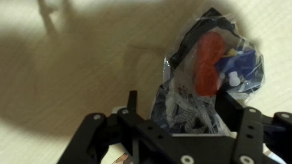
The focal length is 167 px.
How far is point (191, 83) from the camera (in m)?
0.158
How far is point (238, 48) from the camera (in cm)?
14.1
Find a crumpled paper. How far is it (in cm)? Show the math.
Pixel: (206, 66)
Opposite edges: (203, 96), (214, 32)
Span in the image = √((214 - 203)² + (96 - 32)²) = 65 px
Real span ≈ 5.7 cm
Distance from the camera = focal length · real span / span in the image = 167 · 5.7 / 65 = 14.6 cm
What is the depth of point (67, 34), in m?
0.195
